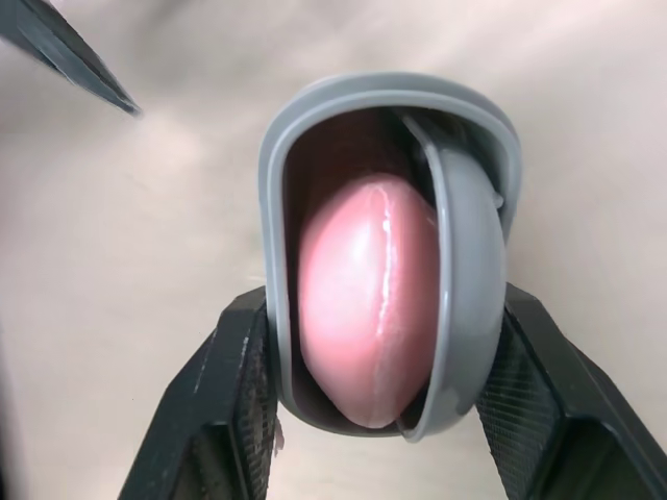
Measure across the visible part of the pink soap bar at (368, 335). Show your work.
Physical size ≈ 4.2 cm
Endpoints: (368, 175), (368, 426)
Size in pixels = 426 - 175 = 251 px
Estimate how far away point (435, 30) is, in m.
0.18
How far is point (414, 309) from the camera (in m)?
0.06
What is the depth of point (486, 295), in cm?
6.0
